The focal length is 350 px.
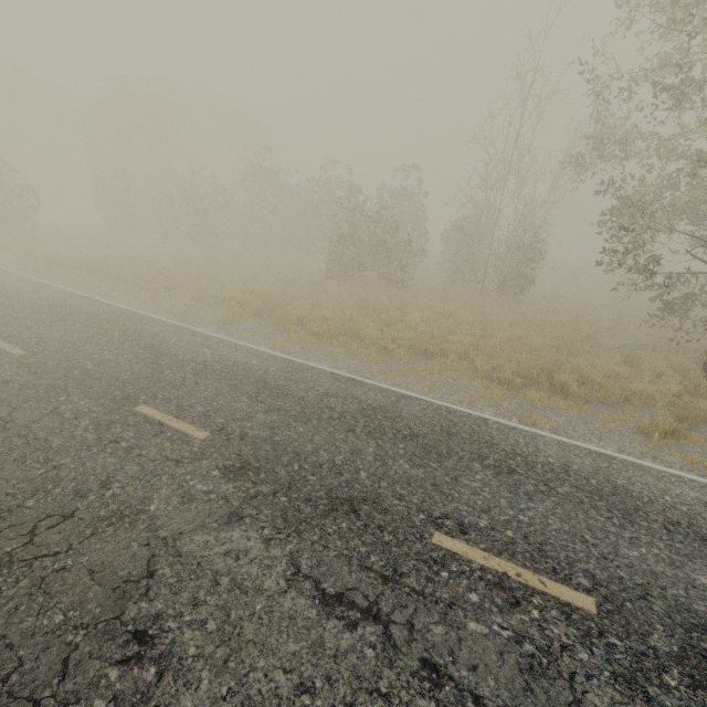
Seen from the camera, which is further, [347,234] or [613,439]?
[347,234]

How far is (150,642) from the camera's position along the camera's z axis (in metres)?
2.86

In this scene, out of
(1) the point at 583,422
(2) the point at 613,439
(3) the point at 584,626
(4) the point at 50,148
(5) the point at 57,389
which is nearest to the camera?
(3) the point at 584,626

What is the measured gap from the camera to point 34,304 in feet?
33.3

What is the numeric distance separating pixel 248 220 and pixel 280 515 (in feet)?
95.1

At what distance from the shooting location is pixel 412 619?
3211 millimetres

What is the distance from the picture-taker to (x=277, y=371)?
786cm

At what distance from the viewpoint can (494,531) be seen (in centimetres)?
424

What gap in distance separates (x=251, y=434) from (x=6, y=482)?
2.85 metres

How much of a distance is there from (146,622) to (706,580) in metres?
5.77

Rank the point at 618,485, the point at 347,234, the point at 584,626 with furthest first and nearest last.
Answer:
the point at 347,234 > the point at 618,485 > the point at 584,626

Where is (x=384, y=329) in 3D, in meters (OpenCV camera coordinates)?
(1.06, -0.80, 11.93)

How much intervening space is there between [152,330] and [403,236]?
12.5 m

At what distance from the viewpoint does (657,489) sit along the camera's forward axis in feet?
17.9

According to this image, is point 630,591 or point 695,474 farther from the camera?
point 695,474

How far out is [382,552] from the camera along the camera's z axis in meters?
3.81

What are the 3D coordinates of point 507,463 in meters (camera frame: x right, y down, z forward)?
(2.45, 1.74, 5.61)

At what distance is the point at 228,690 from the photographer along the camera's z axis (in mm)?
2627

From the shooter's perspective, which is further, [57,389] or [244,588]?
[57,389]

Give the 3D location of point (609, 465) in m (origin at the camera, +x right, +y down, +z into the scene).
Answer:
(4.30, 1.89, 5.95)

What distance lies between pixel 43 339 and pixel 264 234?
20952mm
